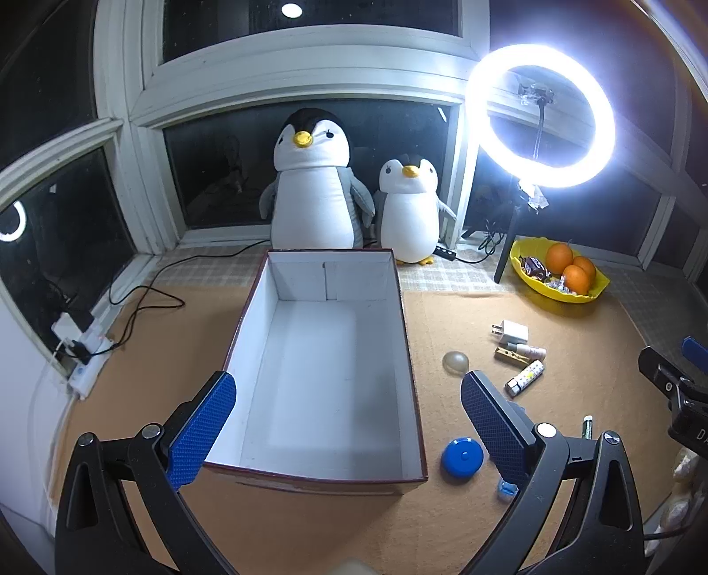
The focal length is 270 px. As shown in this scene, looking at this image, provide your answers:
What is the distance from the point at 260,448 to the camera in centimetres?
27.3

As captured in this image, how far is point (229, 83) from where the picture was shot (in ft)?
1.15

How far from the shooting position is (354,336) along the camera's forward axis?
0.41 m

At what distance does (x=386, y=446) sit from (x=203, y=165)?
0.66m

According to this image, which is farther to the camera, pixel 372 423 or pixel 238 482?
pixel 372 423

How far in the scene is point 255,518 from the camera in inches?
8.18

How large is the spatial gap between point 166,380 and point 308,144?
432 millimetres

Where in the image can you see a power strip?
[86, 376]

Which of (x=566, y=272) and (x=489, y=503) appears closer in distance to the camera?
(x=489, y=503)

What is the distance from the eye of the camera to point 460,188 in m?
0.50

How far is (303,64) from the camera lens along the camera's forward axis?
1.107ft

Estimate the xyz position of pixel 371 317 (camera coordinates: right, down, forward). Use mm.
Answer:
(36, 37, 433)

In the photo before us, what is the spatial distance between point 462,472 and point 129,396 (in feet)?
1.56

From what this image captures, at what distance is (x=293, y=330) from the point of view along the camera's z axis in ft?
1.35

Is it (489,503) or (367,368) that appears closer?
(489,503)

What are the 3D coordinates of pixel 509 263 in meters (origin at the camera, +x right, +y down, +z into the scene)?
(0.371, -0.072, 0.552)

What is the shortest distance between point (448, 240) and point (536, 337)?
29.9cm

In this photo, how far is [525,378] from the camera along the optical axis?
0.32 m
